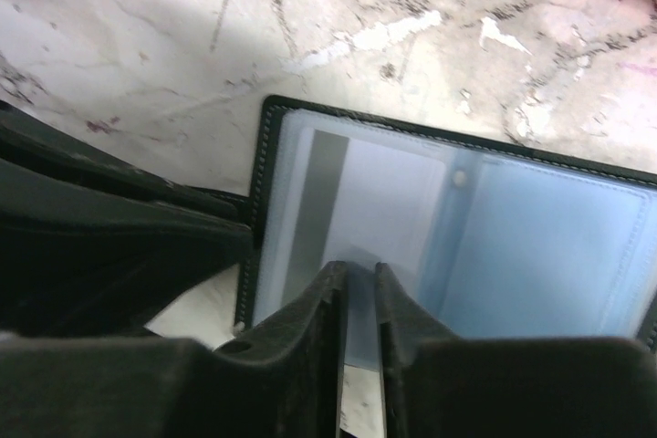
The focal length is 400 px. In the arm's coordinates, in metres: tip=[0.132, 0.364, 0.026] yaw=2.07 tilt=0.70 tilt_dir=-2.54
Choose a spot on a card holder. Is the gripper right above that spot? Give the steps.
Card holder: at (537, 242)
Going straight down, the gripper lands at: (362, 267)
Gap right in the picture ≈ 0.065 m
Gap up in the picture ≈ 0.011 m
Picture right, in the arm's axes = (cos(yaw), sin(yaw)) = (cos(2.07), sin(2.07)) = (-0.479, 0.878)
Picture up, in the arm's axes = (-sin(yaw), cos(yaw)) = (-0.878, -0.479)
Move = gap right * picture right + gap up * picture up = 0.065 * (-0.479, 0.878) + 0.011 * (-0.878, -0.479) = (-0.041, 0.052) m
Goal = tip + move = (0.132, 0.364) + (-0.041, 0.052) = (0.091, 0.416) m
Distance to move = sqrt((-0.041)^2 + 0.052^2) = 0.066 m
Lined up (within 0.02 m)? 0.066 >= 0.02, so no
